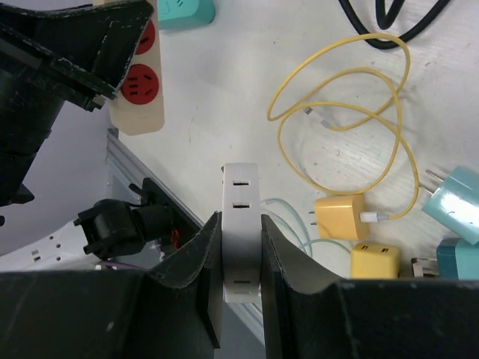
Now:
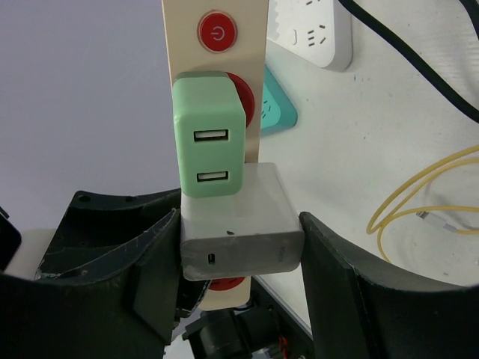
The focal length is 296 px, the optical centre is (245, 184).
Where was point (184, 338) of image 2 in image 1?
[76, 223]
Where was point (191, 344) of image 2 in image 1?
[84, 229]
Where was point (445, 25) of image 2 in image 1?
out of view
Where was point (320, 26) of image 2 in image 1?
out of view
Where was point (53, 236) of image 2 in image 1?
out of view
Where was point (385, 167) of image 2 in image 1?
[286, 72]
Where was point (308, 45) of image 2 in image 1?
out of view
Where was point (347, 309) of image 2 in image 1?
on the gripper
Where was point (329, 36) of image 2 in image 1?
out of view
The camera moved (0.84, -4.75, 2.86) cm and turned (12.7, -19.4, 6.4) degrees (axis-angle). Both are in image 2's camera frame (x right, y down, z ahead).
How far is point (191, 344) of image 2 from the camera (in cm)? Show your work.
Same point in image 1: (84, 229)
Lens distortion: small
With the camera's turn undone = (84, 229) rotated by (-12.7, 19.4, -6.4) degrees = (201, 303)
Shift in y = 303 - 344 = -41 px
Pixels from centre = 303 - 184 = 119 px
Depth = (focal length * move down - pixels from centre * move ahead) / shift = (296 * (-4.75) - 119 * 2.86) / (-41) = (-1406 - 340.34) / (-41) = -1746.34 / (-41) = 42.6 cm
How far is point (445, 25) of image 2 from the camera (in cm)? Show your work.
Same point in image 1: out of view, so can't triangulate
Estimated depth: about 22.4 cm
